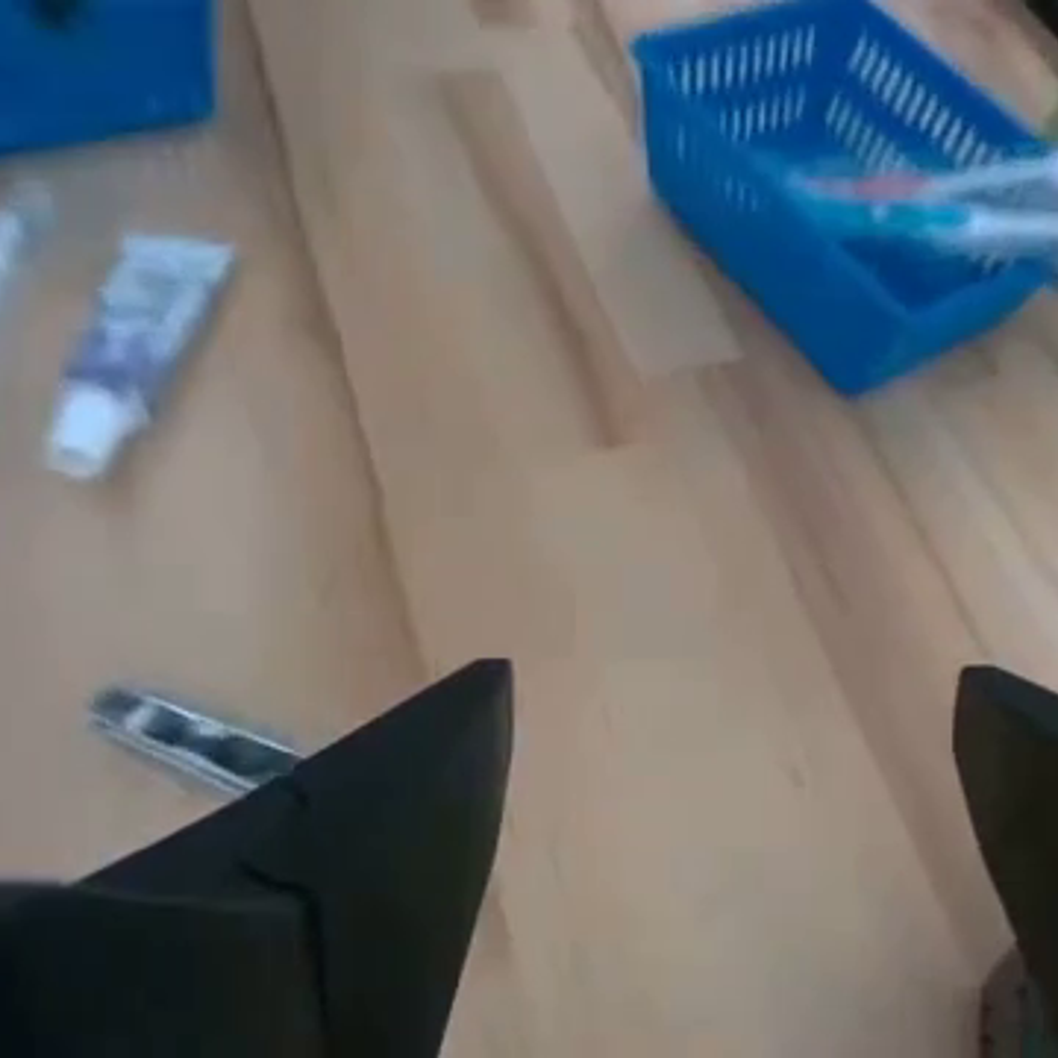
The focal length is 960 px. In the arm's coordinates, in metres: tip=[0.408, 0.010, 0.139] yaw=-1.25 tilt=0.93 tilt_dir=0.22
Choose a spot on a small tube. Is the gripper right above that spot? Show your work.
Small tube: pixel (157, 295)
Spot straight below the gripper: (625, 932)
Gap right in the picture ≈ -0.155 m
Gap up in the picture ≈ 0.183 m
Picture right, in the arm's axes = (cos(yaw), sin(yaw)) = (cos(-1.25), sin(-1.25)) = (0.315, -0.949)
Picture up, in the arm's axes = (-sin(yaw), cos(yaw)) = (0.949, 0.315)
Move = gap right × picture right + gap up × picture up = -0.155 × (0.315, -0.949) + 0.183 × (0.949, 0.315) = (0.125, 0.205) m
Target = tip + move = (0.408, 0.010) + (0.125, 0.205) = (0.533, 0.215) m
Distance to move = √(0.125² + 0.205²) = 0.240 m
Lined up (within 0.02 m)? 0.240 ≥ 0.02, so no
